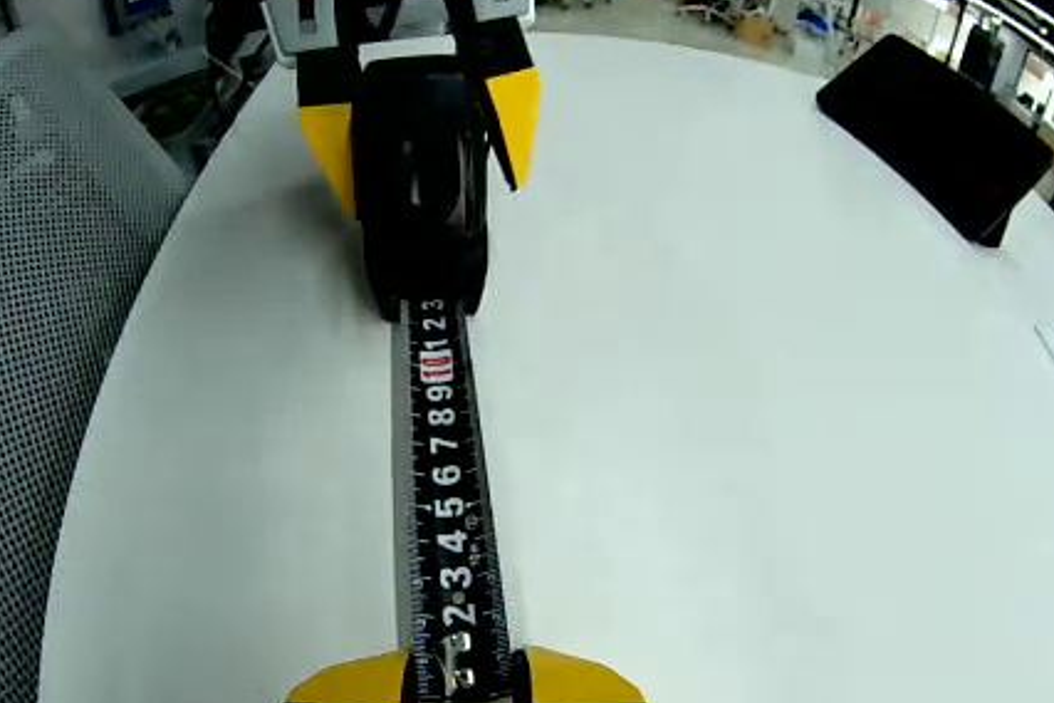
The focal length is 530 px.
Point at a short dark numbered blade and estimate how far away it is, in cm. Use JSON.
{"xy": [451, 555], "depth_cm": 13.2}
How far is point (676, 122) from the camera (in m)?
0.28
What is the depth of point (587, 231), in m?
0.21
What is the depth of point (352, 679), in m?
0.08
